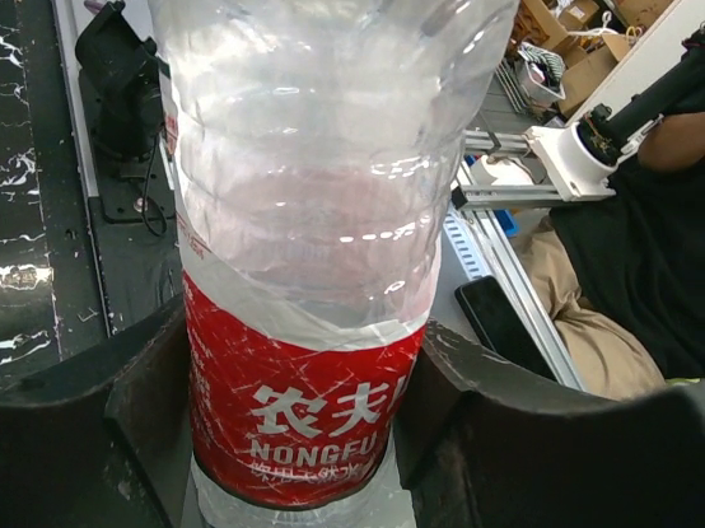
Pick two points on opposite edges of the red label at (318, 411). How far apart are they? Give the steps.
Physical span ≈ 4.1 cm
Edges: (191, 381), (388, 428)
Span in the image = √((388 - 191)² + (428 - 381)²) = 203 px
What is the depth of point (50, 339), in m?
0.408
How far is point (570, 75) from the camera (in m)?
2.809
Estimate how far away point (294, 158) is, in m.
0.070
